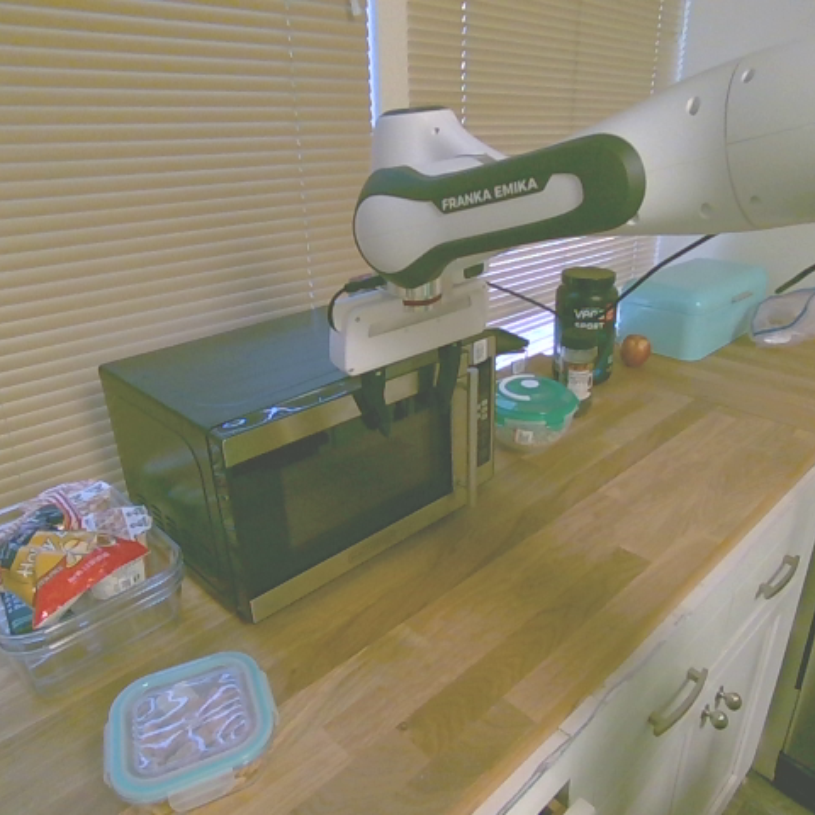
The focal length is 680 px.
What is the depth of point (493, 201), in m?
0.48
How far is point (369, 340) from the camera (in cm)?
70.3
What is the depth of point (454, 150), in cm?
60.7
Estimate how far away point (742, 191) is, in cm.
41.9
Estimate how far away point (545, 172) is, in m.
0.45
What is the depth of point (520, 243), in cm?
48.6
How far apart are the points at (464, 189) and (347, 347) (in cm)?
24.8
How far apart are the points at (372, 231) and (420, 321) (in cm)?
20.0
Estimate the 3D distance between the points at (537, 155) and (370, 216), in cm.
15.1
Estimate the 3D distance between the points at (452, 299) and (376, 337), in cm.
10.5
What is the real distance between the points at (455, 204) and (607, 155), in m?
0.12
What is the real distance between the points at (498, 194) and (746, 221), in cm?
16.4
